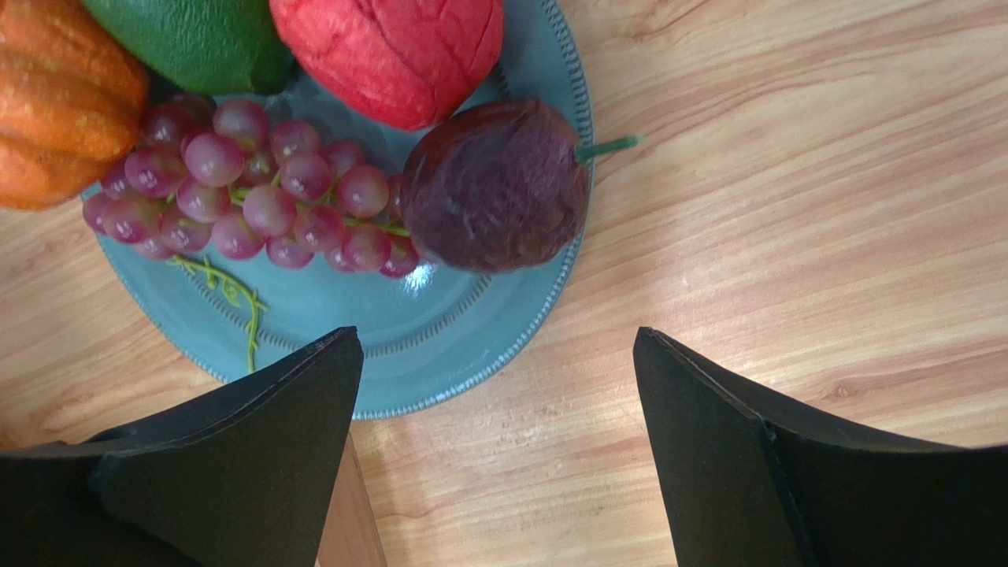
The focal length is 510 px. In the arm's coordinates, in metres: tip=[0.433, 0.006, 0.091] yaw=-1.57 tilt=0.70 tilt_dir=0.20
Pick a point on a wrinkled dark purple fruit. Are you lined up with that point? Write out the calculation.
Wrinkled dark purple fruit: at (497, 183)
Where the gripper would land if lowered straight down: (519, 299)
Gap right in the image ≈ 0.001 m
Gap up in the image ≈ 0.045 m
Image right, in the arm's axes = (cos(yaw), sin(yaw)) = (cos(-1.57), sin(-1.57)) = (0.001, -1.000)
Image up, in the arm's axes = (-sin(yaw), cos(yaw)) = (1.000, 0.001)
Move = gap right × image right + gap up × image up = 0.001 × (0.001, -1.000) + 0.045 × (1.000, 0.001) = (0.045, -0.001) m
Target = tip + move = (0.433, 0.006) + (0.045, -0.001) = (0.478, 0.005) m
Distance to move = √(0.045² + (-0.001)²) = 0.045 m
Lined up (within 0.02 m)? 0.045 ≥ 0.02, so no
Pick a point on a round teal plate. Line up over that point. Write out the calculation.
Round teal plate: at (319, 302)
Where the gripper would land if lowered straight down: (519, 299)
Gap right in the image ≈ -0.092 m
Gap up in the image ≈ -0.006 m
Image right, in the arm's axes = (cos(yaw), sin(yaw)) = (cos(-1.57), sin(-1.57)) = (0.001, -1.000)
Image up, in the arm's axes = (-sin(yaw), cos(yaw)) = (1.000, 0.001)
Move = gap right × image right + gap up × image up = -0.092 × (0.001, -1.000) + (-0.006) × (1.000, 0.001) = (-0.006, 0.092) m
Target = tip + move = (0.433, 0.006) + (-0.006, 0.092) = (0.427, 0.098) m
Distance to move = √((-0.006)² + 0.092²) = 0.092 m
Lined up already (within 0.02 m)? 0.092 ≥ 0.02, so no
